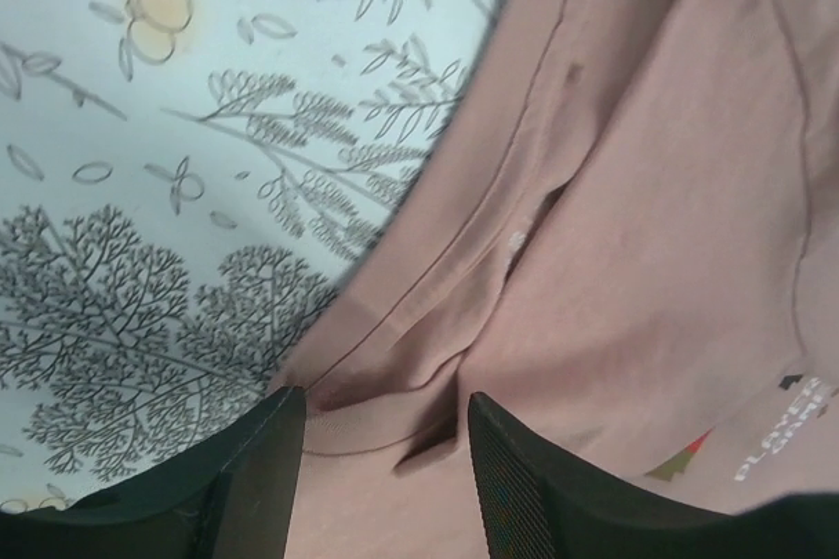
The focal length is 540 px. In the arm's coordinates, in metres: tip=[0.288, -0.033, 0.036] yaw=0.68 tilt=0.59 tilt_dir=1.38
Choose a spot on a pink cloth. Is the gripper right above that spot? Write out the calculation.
Pink cloth: at (668, 289)
Where the gripper would land: (351, 365)
Error right in the image ≈ 0.131 m
Error up in the image ≈ 0.001 m
Image right, in the arm's axes = (cos(yaw), sin(yaw)) = (cos(0.68), sin(0.68)) = (0.778, 0.629)
Image up, in the arm's axes = (-sin(yaw), cos(yaw)) = (-0.629, 0.778)
Move = error right × image right + error up × image up = 0.131 × (0.778, 0.629) + 0.001 × (-0.629, 0.778) = (0.101, 0.083) m
Goal = tip + move = (0.288, -0.033) + (0.101, 0.083) = (0.389, 0.050) m
Distance to move = √(0.101² + 0.083²) = 0.131 m
Lined up (within 0.02 m)? 0.131 ≥ 0.02, so no
